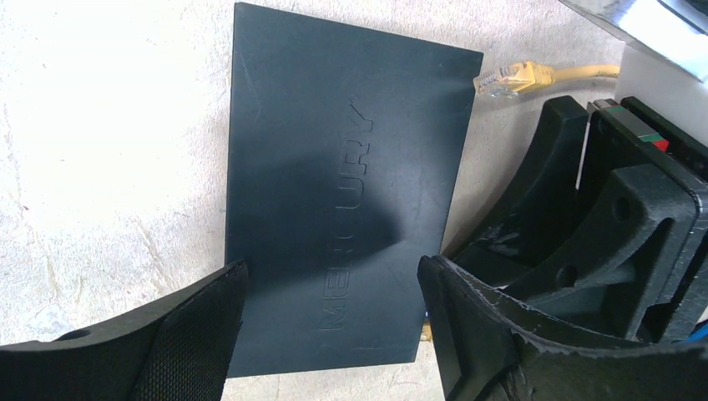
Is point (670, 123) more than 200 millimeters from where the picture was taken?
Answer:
no
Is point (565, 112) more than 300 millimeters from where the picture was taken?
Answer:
no
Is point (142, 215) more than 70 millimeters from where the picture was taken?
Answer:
yes
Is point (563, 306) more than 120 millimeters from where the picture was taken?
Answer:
yes
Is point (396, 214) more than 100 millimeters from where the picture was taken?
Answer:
yes
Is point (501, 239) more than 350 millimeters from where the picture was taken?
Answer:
no
